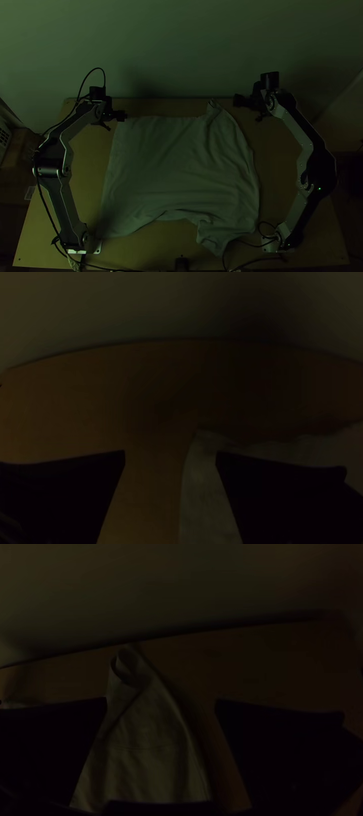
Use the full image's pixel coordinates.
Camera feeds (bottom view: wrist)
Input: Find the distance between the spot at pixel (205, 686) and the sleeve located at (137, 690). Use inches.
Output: 4.1in.
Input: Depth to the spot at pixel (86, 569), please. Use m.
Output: 0.170m.
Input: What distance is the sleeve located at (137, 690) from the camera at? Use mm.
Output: 265mm.
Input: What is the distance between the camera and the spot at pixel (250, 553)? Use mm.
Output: 170mm.
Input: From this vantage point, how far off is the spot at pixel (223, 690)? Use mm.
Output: 241mm.
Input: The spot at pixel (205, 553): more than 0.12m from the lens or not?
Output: Yes.
